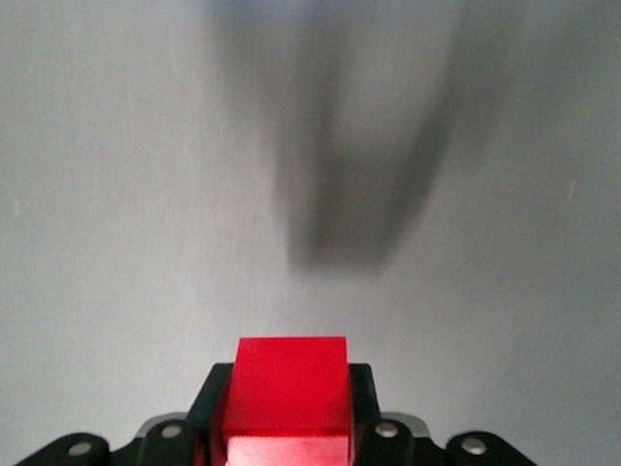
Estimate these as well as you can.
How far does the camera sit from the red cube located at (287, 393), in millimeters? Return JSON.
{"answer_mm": 139}
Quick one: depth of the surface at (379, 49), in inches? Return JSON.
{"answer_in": 5.8}
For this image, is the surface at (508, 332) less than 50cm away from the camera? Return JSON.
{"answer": true}
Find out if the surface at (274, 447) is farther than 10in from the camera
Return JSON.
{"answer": false}
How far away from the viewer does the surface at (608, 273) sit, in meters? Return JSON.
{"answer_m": 0.190}
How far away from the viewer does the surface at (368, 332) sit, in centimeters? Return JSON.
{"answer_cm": 20.9}
